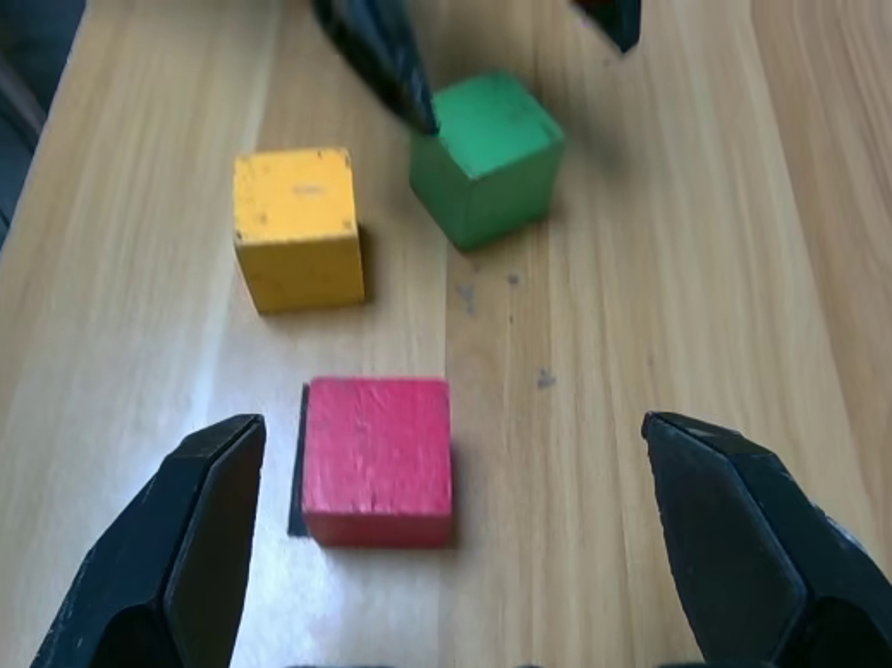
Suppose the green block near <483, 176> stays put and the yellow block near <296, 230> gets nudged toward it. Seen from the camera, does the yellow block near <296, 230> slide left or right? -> Right.
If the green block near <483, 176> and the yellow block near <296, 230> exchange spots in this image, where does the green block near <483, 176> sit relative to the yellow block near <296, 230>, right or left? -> Left.
